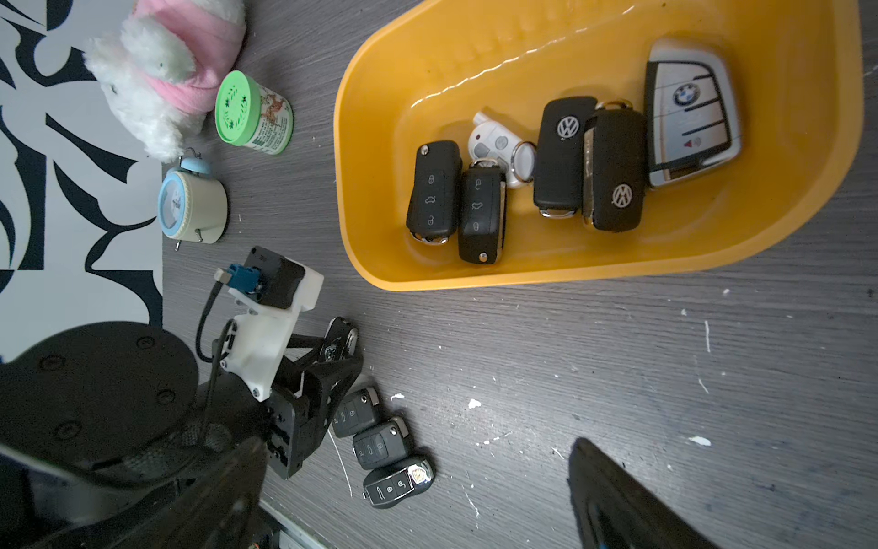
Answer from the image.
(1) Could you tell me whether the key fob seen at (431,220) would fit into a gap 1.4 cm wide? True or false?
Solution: False.
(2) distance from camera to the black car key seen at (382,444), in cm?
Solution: 28.2 cm.
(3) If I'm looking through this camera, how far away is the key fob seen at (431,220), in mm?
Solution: 224 mm.
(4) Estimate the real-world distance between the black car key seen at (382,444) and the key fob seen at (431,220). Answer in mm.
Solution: 196 mm.
